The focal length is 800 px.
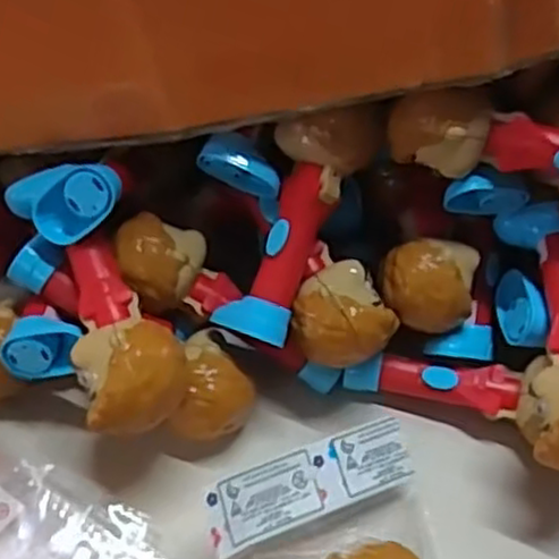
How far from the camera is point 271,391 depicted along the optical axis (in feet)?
1.270

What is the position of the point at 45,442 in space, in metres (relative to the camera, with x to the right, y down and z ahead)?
(-0.107, 0.075, 0.367)

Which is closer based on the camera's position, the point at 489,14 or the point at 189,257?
the point at 489,14

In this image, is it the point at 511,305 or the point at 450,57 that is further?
the point at 511,305

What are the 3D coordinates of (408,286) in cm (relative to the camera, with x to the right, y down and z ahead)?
(5.8, 0.3, 35.9)

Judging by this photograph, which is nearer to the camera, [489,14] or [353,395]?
[489,14]

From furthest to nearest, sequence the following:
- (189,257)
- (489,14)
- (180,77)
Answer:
1. (189,257)
2. (180,77)
3. (489,14)

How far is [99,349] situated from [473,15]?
0.192 meters

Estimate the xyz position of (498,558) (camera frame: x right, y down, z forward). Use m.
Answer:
(0.096, 0.122, 0.348)

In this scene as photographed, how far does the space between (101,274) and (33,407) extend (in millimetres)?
82

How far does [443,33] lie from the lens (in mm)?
306

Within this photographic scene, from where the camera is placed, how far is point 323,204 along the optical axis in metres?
0.349

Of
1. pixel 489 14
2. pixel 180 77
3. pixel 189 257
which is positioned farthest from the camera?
pixel 189 257

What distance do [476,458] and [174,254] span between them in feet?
0.559

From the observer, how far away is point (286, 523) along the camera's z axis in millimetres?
323

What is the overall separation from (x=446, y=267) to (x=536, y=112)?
0.077 meters

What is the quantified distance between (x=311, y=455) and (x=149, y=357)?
0.080m

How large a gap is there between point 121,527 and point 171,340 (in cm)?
8.5

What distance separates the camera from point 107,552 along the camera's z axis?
33.1 centimetres

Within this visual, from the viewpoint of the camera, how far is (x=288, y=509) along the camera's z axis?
1.066ft

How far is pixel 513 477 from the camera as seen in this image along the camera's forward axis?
370mm

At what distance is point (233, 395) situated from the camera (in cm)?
35.5

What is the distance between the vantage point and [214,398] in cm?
35.1
